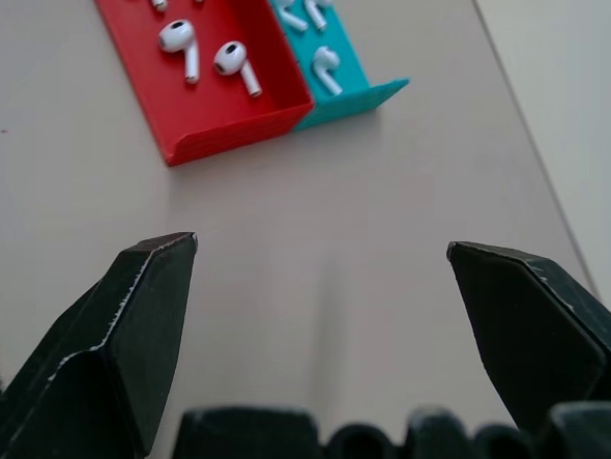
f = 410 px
1. Is the camera more than 4 inches away from the spot at pixel (212, 46)?
Yep
2. Checking: how far is the spot at pixel (193, 136) from my camera right now? Answer in a sentence.
The z-distance from the camera to the spot at pixel (193, 136) is 6.8 inches.
3. Need depth of the spot at pixel (234, 103) from the camera. Answer in a sentence.
The distance from the camera to the spot at pixel (234, 103) is 8.6 inches.
4. Any idea how far the spot at pixel (192, 25) is from the spot at pixel (212, 46)? Answer in a sentence.
The actual distance between the spot at pixel (192, 25) and the spot at pixel (212, 46) is close to 0.6 inches.
5. From this vantage point, how far off is the spot at pixel (301, 316)? Answer in a sentence.
Along the camera's viewing axis, the spot at pixel (301, 316) is 8.1 inches out.
6. depth of the spot at pixel (181, 0)
Answer in a sentence.
Along the camera's viewing axis, the spot at pixel (181, 0) is 8.8 inches out.
7. Estimate the real-world distance between the spot at pixel (181, 0) and the spot at pixel (193, 136). Answer in a sentence.
Between the spot at pixel (181, 0) and the spot at pixel (193, 136), the distance is 4.1 inches.
